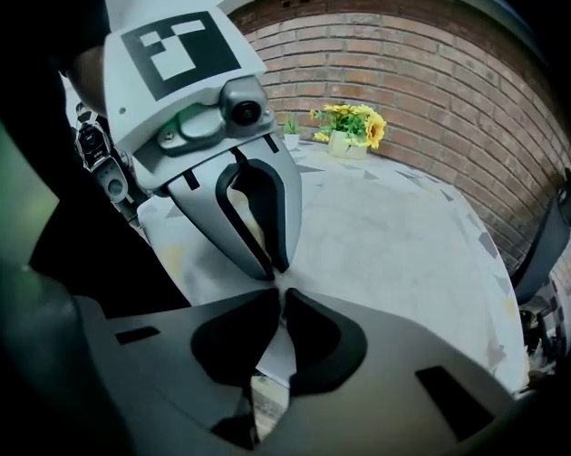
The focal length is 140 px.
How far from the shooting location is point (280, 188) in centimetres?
11.6

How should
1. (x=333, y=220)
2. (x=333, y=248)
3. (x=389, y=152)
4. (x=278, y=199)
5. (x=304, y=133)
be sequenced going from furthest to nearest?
(x=304, y=133) → (x=389, y=152) → (x=333, y=220) → (x=333, y=248) → (x=278, y=199)

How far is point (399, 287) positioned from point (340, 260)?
0.067 meters

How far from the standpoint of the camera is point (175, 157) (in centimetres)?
7.6

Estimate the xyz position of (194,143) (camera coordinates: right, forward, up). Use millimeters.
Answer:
(-63, 75, 59)

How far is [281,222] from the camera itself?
120mm

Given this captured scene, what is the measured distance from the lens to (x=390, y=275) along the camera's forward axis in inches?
4.54

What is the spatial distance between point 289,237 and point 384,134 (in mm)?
527

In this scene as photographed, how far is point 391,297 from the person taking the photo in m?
0.100

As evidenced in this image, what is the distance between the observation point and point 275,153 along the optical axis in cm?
11.2

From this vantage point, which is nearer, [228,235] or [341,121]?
[228,235]

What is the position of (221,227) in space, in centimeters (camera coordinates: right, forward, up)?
(-4.9, 9.8, 0.0)

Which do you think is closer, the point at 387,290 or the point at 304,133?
the point at 387,290

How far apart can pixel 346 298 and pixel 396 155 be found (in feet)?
1.776

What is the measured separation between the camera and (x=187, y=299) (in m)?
0.102

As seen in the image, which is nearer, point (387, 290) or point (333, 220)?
point (387, 290)

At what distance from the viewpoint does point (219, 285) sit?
0.114 m

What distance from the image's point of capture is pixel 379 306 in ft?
0.315

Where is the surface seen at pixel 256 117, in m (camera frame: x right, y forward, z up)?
(-0.021, 0.083, 0.082)

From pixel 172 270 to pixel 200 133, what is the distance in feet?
0.451

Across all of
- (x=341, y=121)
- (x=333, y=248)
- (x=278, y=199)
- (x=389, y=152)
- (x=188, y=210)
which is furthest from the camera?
(x=389, y=152)

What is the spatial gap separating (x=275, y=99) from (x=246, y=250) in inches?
25.68

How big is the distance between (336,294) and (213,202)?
0.411 ft
